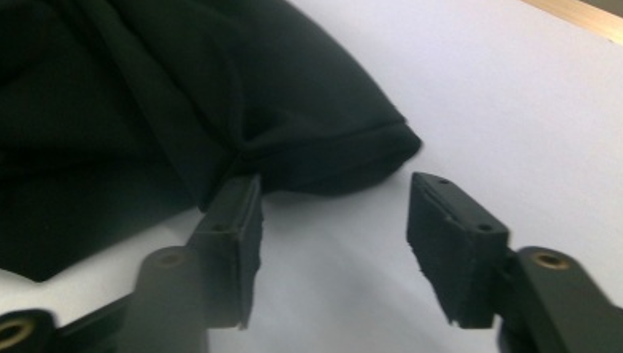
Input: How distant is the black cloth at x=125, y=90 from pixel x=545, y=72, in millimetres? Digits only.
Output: 242
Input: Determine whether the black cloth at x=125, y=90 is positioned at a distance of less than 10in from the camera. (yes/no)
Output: yes
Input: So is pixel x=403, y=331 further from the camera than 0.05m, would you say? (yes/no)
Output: yes
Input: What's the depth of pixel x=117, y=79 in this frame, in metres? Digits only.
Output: 0.155
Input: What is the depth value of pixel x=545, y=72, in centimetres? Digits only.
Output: 22.1
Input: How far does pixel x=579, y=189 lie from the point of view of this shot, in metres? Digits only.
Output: 0.167
